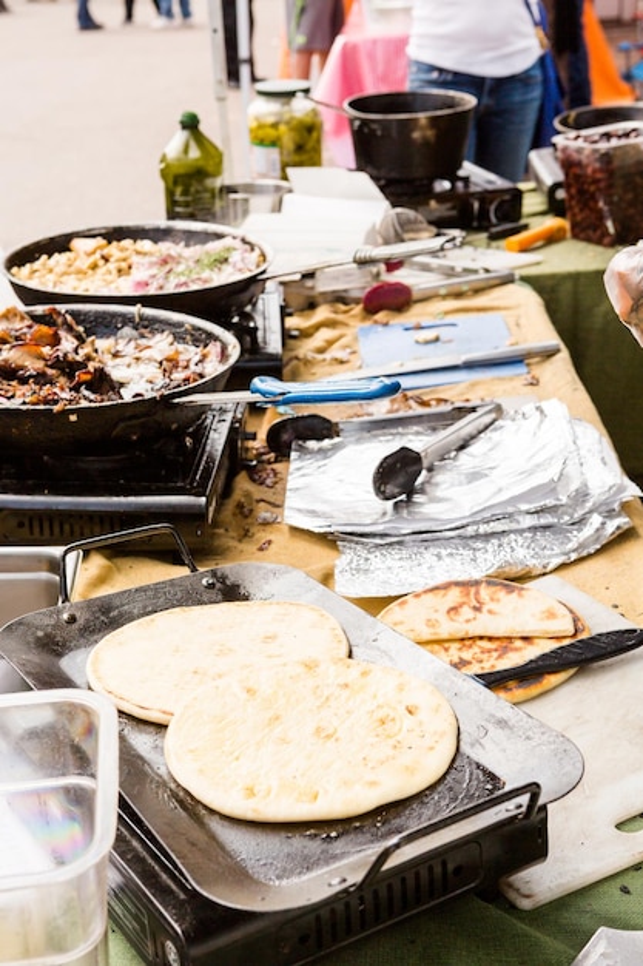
> What's the 3D distance the kitchen knife near (452, 360) to the blue handled tongs near (298, 392)? Use feet.
about 1.5 feet
> I need to know: is the blue handled tongs near (298, 392) over 10 feet from the camera?
nope
> Say the depth of the kitchen knife near (452, 360). Use feet.
about 7.4 feet
> What distance separates the black metal pot near (410, 133) from the flatbread on griddle near (310, 739)? Use feet.
about 5.0 feet
> What's the depth of the flatbread on griddle near (310, 739) in this frame? Use feet.
about 4.7 feet
> how far between the spot at (503, 639) and the spot at (626, 588)
Use feet.
about 0.6 feet
> Distance of the black metal pot near (410, 133) from the lens? Use feet.
about 9.0 feet
